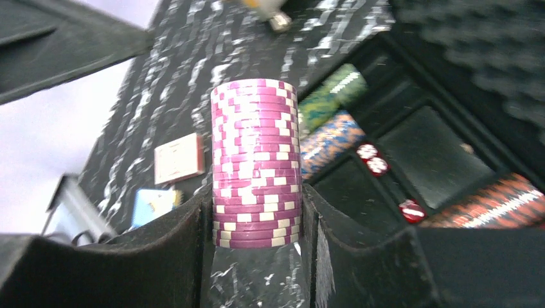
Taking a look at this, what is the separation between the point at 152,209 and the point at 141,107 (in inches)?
8.82

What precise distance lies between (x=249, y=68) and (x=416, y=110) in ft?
0.835

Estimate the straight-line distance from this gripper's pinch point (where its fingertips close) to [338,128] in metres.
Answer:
0.180

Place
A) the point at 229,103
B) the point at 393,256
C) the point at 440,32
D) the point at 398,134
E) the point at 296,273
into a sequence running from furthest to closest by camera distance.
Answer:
the point at 296,273
the point at 398,134
the point at 440,32
the point at 229,103
the point at 393,256

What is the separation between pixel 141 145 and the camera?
0.537m

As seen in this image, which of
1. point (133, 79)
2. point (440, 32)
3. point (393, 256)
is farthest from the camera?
point (133, 79)

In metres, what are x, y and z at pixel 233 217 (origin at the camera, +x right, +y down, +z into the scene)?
(-0.015, 0.024, 0.108)

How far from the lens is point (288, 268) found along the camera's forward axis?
350 millimetres

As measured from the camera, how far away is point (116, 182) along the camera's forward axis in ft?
1.817

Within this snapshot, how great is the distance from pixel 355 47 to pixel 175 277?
12.69 inches

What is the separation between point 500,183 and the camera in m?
0.234

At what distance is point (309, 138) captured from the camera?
0.323m

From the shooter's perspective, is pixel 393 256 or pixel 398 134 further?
pixel 398 134

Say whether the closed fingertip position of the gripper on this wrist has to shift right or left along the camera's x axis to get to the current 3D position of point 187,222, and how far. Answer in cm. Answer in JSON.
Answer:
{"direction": "left", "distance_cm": 2.0}

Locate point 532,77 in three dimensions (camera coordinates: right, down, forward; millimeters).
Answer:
(193, -59, 205)

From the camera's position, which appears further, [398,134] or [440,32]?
[398,134]

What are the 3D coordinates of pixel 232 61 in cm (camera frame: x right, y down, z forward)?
(-6.6, -15.7, 46.1)

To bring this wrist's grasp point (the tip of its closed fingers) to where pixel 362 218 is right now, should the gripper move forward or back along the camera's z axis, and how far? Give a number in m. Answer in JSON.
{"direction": "forward", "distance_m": 0.162}

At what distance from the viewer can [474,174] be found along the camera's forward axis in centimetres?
26.9

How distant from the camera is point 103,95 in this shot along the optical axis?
627 millimetres

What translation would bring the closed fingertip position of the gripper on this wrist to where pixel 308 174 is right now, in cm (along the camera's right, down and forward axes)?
(4.9, 0.3, 17.5)

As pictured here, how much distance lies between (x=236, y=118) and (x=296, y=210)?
4.5cm

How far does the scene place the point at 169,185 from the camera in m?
0.477

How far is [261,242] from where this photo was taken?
10.6 cm

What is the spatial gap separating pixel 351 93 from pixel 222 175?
241mm

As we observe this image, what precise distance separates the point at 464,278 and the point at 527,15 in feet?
0.772

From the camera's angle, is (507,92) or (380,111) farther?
(380,111)
